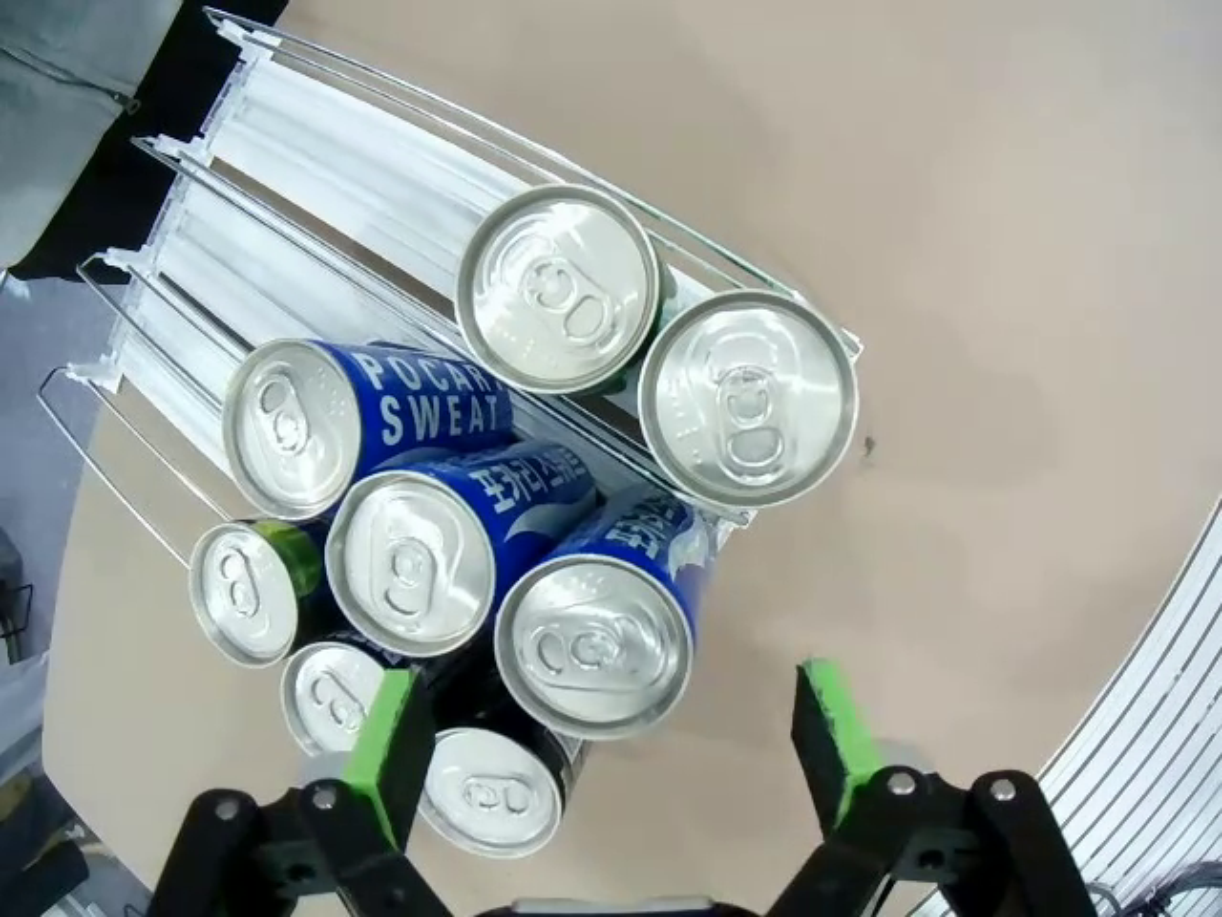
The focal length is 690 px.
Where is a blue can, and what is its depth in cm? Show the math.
Position in the image: (596, 629)
Edges: (510, 592), (696, 630)
Apparent size = √((696 − 510)² + (630 − 592)²) = 190 px
Actual size ≈ 4.8 cm
Depth = focal length × actual size ÷ apparent size = 690 × 4.8 ÷ 190 = 17.4 cm
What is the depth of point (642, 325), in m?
0.162
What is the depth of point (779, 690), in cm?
31.0
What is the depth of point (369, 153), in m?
0.311
